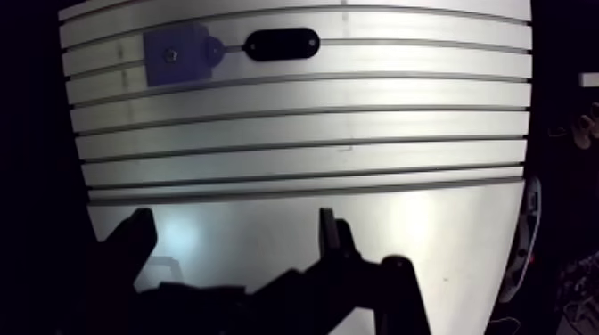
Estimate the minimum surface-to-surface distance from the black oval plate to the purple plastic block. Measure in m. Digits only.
0.03
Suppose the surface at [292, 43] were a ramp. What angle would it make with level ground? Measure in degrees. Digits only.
2
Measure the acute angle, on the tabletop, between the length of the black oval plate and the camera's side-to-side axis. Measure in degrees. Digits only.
3
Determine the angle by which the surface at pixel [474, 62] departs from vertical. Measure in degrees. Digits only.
90
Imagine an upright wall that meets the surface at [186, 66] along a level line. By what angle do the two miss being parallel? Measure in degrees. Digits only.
88
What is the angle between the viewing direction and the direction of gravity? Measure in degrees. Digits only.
17
